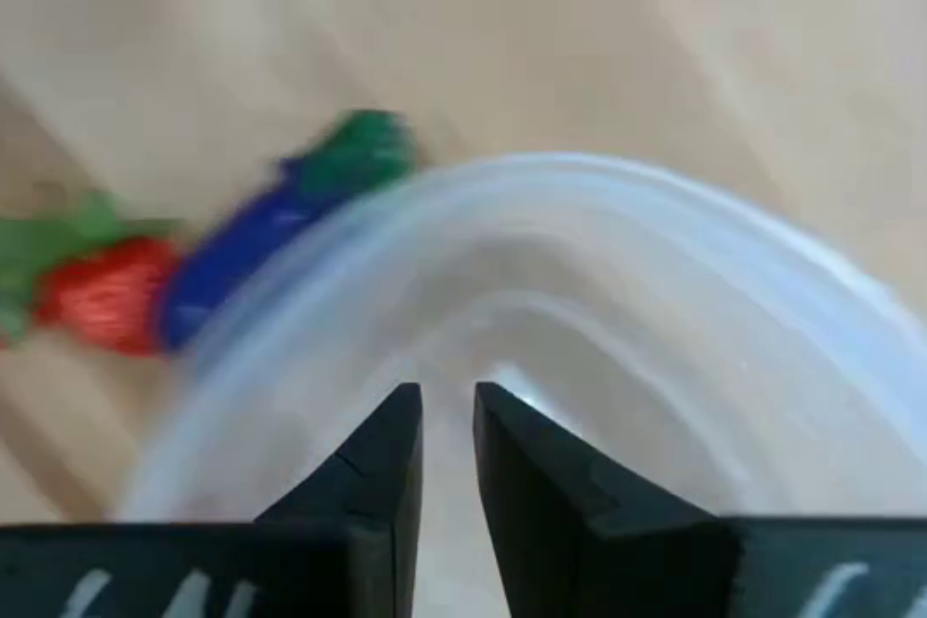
the strawberry at (102, 290) left or right of hand: left
Fingers up or down in cam image for the strawberry at (102, 290): up
the strawberry at (102, 290) observed depth (inches): 5.0
